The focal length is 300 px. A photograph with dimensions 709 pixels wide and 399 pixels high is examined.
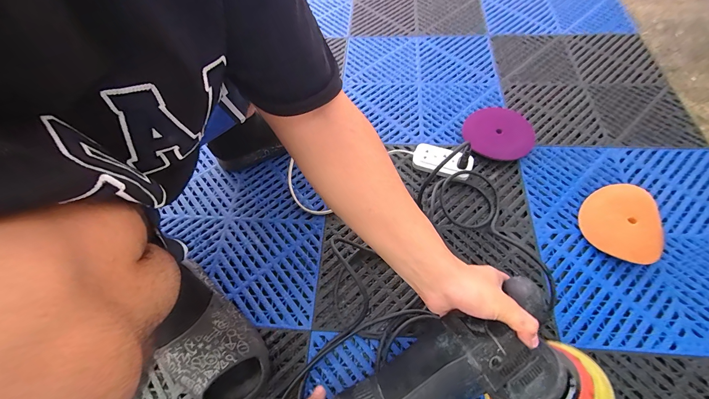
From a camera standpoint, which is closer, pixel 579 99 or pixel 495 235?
pixel 495 235

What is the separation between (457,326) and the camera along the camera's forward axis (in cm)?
34.9

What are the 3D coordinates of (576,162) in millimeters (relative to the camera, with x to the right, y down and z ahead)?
(464, -77, 637)

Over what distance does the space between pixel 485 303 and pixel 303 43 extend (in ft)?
1.029

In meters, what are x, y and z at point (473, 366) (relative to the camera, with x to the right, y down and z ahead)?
(0.126, 0.176, 0.321)

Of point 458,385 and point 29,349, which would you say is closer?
point 29,349

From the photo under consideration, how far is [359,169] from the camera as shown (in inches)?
12.55

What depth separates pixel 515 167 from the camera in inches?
25.38

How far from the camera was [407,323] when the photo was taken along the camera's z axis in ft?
1.645

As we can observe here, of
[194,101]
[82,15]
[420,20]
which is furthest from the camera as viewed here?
[420,20]

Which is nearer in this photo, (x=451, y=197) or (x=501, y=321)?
(x=501, y=321)

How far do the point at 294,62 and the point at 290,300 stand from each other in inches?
15.96

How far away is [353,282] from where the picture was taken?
54.2 cm

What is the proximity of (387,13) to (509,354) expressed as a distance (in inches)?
38.73

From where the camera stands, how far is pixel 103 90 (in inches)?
7.72

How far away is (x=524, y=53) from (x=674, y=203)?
49.9cm

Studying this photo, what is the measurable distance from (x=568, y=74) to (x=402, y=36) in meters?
0.454

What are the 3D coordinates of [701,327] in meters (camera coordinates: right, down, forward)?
(0.551, 0.204, 0.483)

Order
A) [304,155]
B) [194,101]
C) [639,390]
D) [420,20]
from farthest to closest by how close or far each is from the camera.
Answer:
[420,20]
[639,390]
[304,155]
[194,101]

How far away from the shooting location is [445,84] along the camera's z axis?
2.535 feet

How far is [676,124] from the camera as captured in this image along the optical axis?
26.64 inches

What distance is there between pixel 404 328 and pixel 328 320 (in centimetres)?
12.9

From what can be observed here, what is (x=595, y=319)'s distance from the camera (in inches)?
19.51
